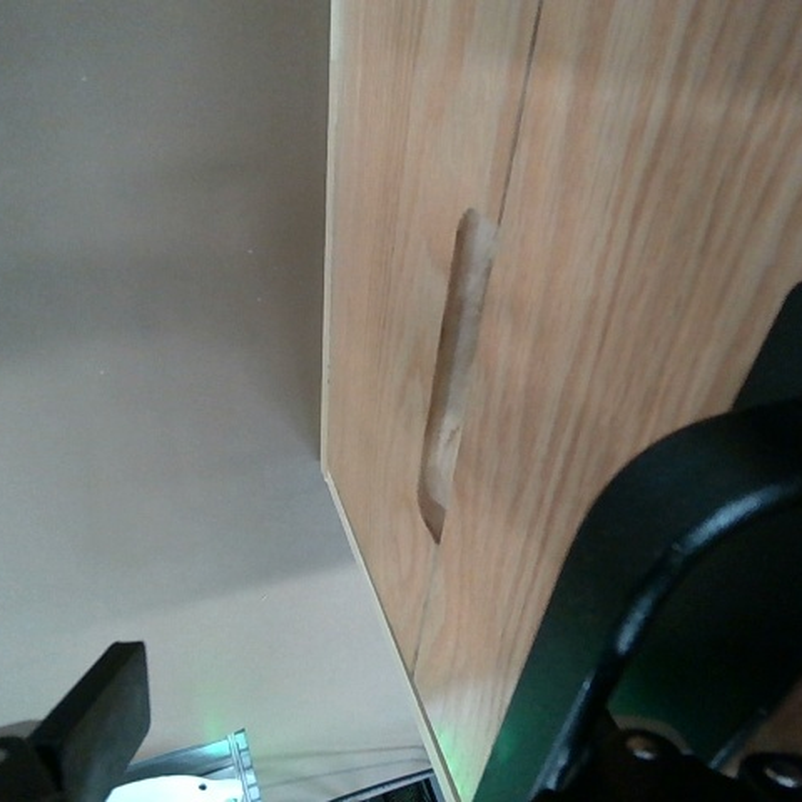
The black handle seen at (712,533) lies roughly 10.6 cm from the fingertips.
